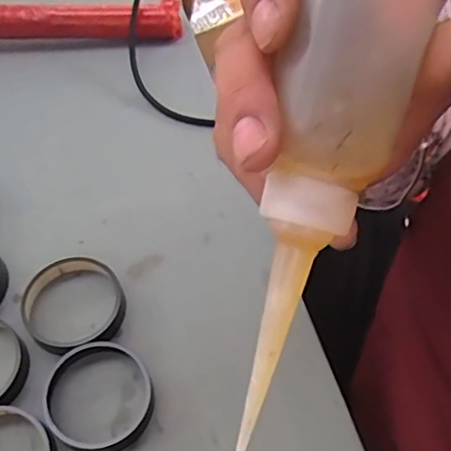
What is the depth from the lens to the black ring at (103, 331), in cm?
39.2
